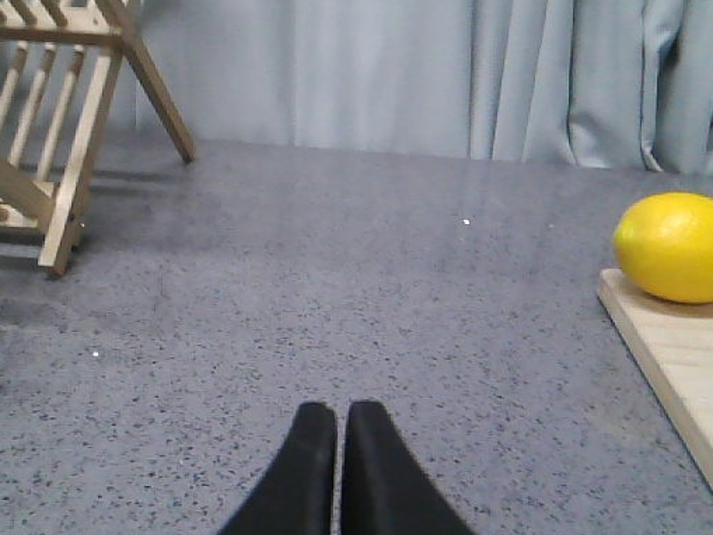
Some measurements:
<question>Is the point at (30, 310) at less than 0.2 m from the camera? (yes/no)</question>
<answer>no</answer>
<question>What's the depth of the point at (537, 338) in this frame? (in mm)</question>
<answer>410 mm</answer>
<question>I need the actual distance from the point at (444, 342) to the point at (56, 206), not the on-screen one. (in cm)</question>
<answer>26.3 cm</answer>
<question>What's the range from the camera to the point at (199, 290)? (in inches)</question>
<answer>17.3 in</answer>
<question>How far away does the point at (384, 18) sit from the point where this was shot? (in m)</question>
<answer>0.713 m</answer>
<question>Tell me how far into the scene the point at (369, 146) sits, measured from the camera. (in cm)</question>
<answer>77.2 cm</answer>
